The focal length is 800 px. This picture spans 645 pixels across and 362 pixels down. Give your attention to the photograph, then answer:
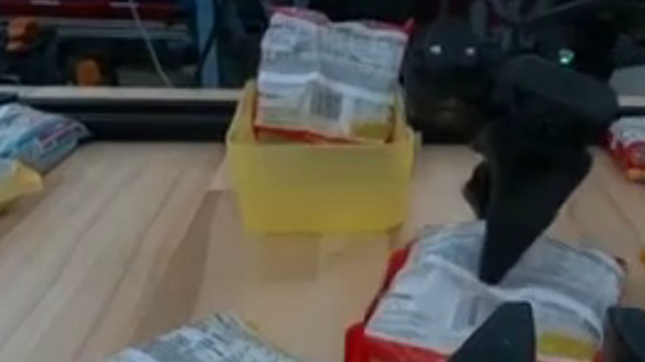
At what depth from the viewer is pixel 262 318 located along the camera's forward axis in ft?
1.546

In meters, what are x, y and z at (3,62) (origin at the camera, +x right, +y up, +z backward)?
(-0.869, 0.330, -2.510)

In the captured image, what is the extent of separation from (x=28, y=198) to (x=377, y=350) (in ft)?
1.198

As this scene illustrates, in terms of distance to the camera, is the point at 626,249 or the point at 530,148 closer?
the point at 530,148

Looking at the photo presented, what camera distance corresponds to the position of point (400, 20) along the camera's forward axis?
0.700 meters

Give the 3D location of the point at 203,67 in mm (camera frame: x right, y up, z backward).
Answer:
(-394, 393, -2959)

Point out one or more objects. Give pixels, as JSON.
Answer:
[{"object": "red packet", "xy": [481, 311]}]

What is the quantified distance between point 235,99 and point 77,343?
417 mm

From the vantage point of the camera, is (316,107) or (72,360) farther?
(316,107)

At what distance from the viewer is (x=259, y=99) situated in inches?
23.50

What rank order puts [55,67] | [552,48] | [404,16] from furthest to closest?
[55,67], [404,16], [552,48]

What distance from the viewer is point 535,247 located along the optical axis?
43.2 cm

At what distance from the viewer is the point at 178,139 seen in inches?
30.57

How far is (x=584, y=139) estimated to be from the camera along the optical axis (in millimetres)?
379

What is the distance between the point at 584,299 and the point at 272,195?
249 millimetres

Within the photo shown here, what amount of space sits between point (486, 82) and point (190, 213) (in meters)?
0.288

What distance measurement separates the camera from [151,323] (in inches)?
18.58

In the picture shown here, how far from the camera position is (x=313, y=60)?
608 mm
